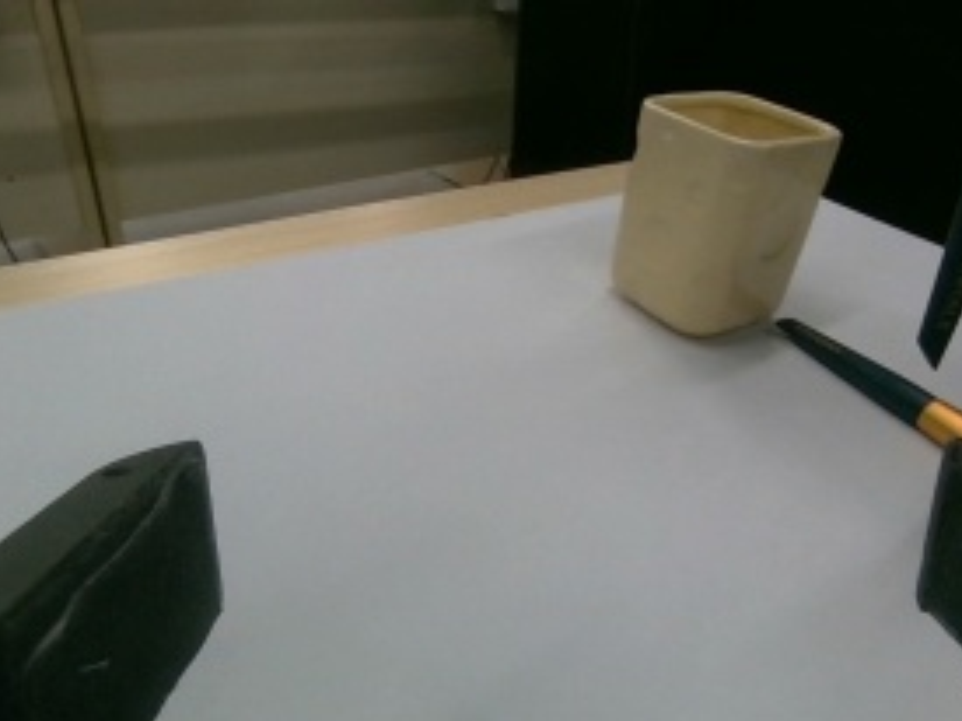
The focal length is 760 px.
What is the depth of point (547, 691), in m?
0.234
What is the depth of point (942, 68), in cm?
89.5
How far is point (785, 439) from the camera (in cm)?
35.1
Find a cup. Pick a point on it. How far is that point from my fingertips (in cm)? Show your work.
Where the fingertips would meet: pixel (555, 470), depth ≈ 11.4 cm
Cup: pixel (732, 159), depth ≈ 35.4 cm
Ahead = object depth - fingertip depth = 35.4 - 11.4 = 24.0 cm
Right of the fingertips ≈ 10.3 cm
Down from the fingertips ≈ -13.0 cm
Total distance = √(ahead² + right² + down²) = √(24.0² + 10.3² + (-13.0)²) = 29.2 cm
